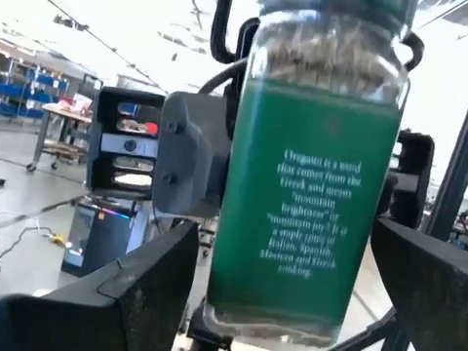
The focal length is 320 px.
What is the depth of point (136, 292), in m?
0.06
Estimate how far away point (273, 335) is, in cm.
10.0
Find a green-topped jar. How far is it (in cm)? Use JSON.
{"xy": [325, 91], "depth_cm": 8.3}
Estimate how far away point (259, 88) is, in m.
0.08
